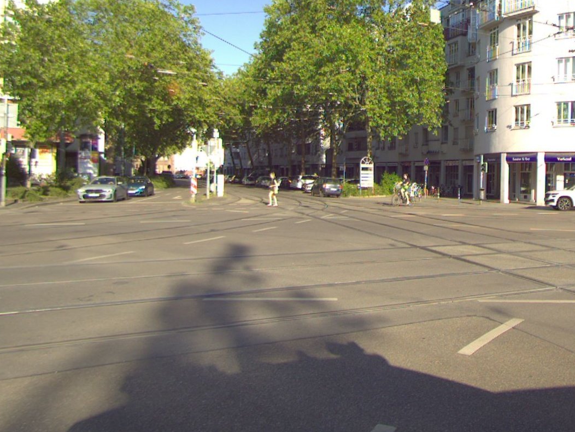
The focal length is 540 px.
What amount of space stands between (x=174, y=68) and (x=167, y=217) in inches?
1228

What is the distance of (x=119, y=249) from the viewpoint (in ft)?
33.9

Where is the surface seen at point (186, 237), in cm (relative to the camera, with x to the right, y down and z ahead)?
(-212, 42, 1220)

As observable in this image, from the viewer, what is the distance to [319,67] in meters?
40.2

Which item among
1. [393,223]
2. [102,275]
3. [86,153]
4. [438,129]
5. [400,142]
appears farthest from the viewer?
[400,142]

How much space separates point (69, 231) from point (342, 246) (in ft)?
21.2

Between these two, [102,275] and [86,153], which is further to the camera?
[86,153]

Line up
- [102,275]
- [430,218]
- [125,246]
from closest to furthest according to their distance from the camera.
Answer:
[102,275] < [125,246] < [430,218]

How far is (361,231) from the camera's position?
1333 cm

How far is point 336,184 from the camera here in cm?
4424

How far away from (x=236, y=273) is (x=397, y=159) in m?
58.4

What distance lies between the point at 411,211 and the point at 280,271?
1268 cm

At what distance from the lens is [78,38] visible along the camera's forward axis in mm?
31623

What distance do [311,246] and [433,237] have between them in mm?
3325

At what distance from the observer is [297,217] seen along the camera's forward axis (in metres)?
17.2

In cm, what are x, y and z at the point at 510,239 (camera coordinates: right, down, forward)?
(507, 54, 1173)

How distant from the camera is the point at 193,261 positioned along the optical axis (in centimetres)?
919

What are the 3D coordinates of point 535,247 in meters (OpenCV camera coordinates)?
(5.09, 0.65, 10.50)

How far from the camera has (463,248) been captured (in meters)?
10.5

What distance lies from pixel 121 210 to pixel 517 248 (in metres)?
13.8

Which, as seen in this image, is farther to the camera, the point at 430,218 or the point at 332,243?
the point at 430,218

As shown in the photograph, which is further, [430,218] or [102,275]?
[430,218]

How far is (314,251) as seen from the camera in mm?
10179
